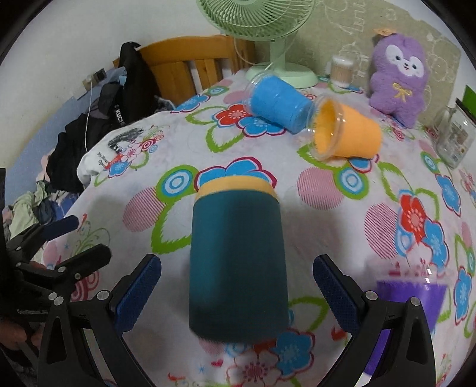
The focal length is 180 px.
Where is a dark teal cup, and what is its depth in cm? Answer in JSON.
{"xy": [236, 262], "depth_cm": 9.9}
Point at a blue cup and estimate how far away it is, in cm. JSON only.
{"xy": [280, 103], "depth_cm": 20.1}
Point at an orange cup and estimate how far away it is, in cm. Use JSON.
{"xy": [345, 134], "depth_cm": 15.0}
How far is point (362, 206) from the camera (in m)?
0.16
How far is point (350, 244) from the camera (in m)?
0.14
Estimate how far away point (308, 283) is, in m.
0.13
